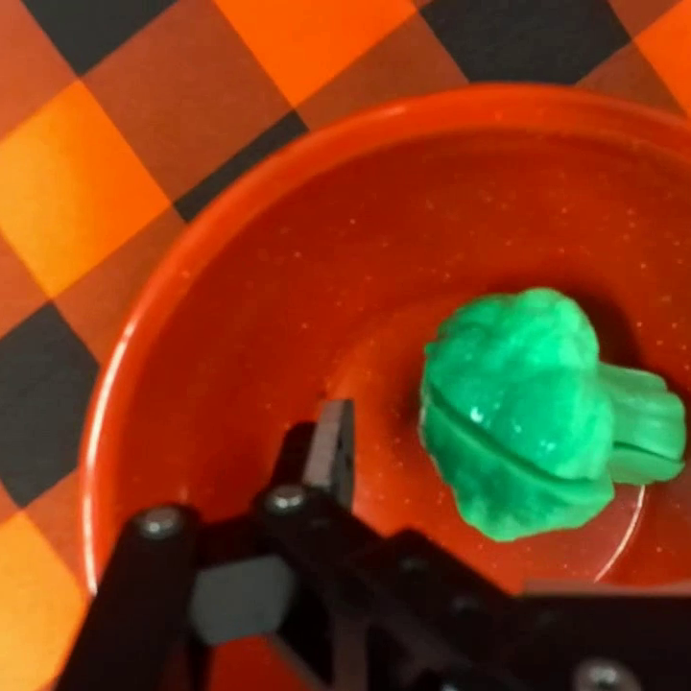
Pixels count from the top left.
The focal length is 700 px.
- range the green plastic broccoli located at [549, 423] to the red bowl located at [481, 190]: 5.1 centimetres
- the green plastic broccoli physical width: 4.6 centimetres
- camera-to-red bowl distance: 14.8 centimetres
